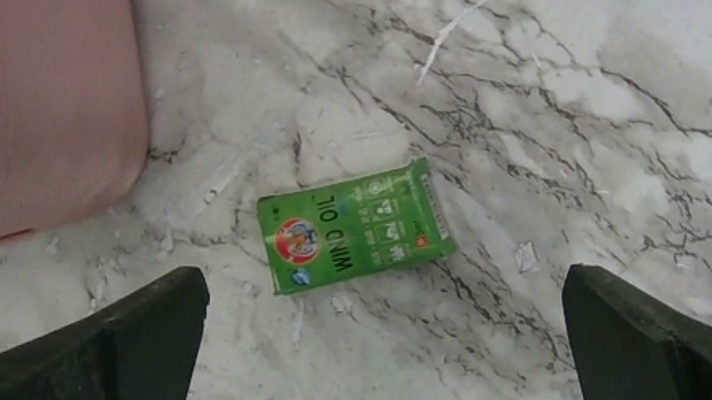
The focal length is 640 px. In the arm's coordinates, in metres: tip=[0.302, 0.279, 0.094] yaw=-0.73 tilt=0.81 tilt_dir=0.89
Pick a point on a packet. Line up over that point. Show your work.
Packet: at (365, 226)
Going straight down, the gripper lands at: (398, 242)
Offset right in the picture ≈ -0.010 m
Offset up in the picture ≈ 0.006 m
Picture right, in the arm's axes = (cos(yaw), sin(yaw)) = (cos(-0.73), sin(-0.73)) = (0.745, -0.667)
Picture up, in the arm's axes = (-sin(yaw), cos(yaw)) = (0.667, 0.745)
Move = offset right × picture right + offset up × picture up = -0.010 × (0.745, -0.667) + 0.006 × (0.667, 0.745) = (-0.003, 0.011) m
Target = tip + move = (0.302, 0.279) + (-0.003, 0.011) = (0.299, 0.290) m
Distance to move = √((-0.003)² + 0.011²) = 0.011 m
Lined up to begin with (within 0.02 m)? 0.011 < 0.02, so yes
